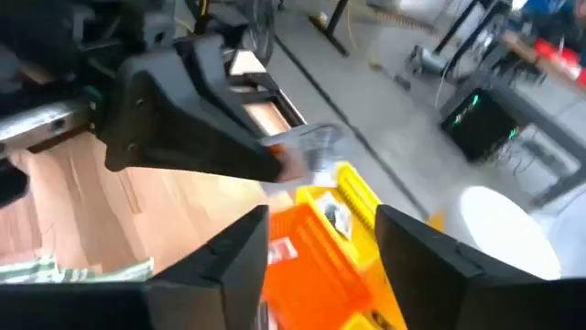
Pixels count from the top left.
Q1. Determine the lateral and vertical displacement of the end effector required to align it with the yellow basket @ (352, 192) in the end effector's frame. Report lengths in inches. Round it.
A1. 3 right / 6 down

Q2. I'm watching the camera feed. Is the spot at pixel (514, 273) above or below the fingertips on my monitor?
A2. below

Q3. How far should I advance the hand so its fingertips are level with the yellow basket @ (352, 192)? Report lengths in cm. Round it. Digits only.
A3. 36

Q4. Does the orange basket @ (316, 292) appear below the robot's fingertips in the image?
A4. yes

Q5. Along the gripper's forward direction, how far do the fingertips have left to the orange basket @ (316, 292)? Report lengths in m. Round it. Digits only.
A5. 0.21

